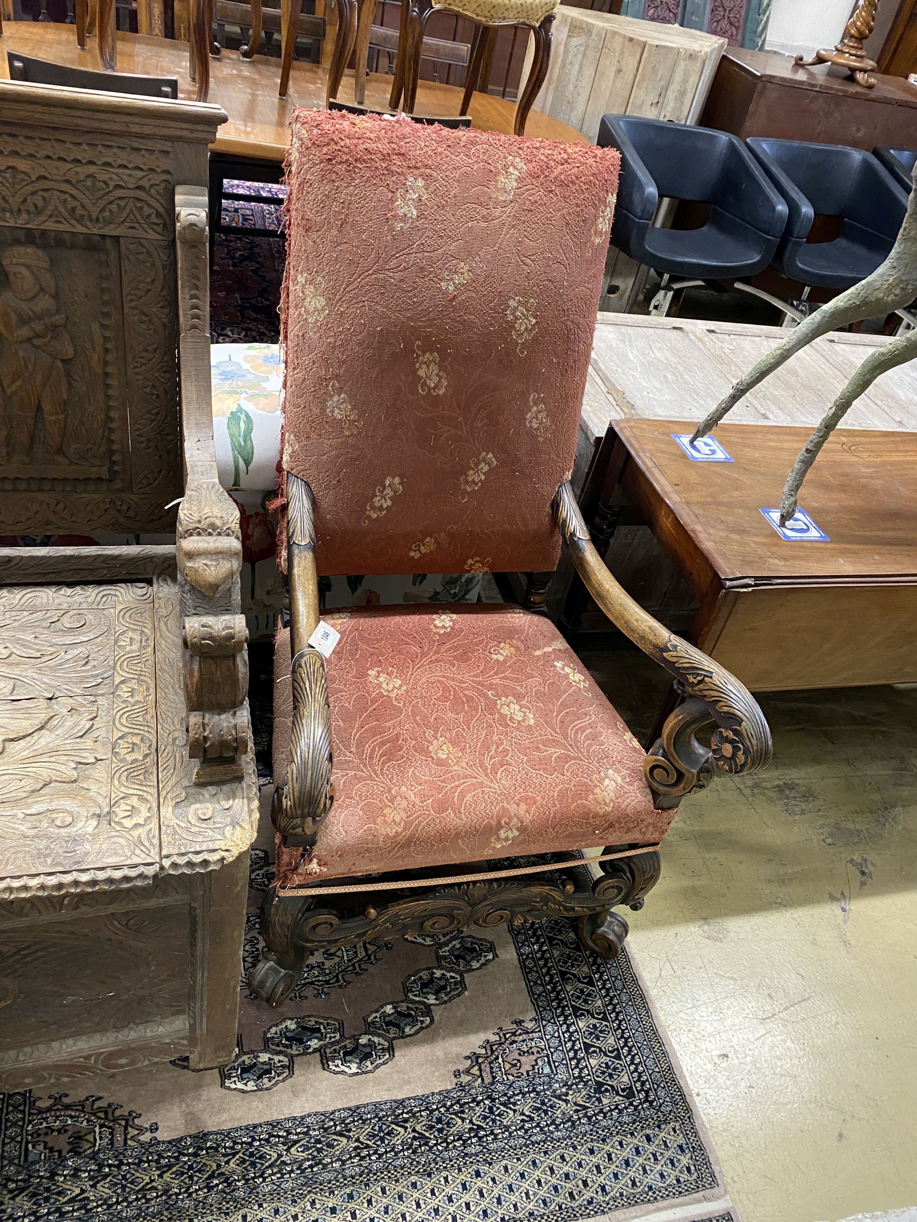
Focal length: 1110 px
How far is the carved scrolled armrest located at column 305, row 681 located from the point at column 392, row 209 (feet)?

Just about 2.1 feet.

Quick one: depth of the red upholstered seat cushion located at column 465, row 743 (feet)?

Around 5.2 feet.

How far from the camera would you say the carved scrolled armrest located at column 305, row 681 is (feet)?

Approximately 4.7 feet.

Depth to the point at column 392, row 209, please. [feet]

That's 5.0 feet.

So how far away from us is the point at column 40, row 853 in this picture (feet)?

4.2 feet.

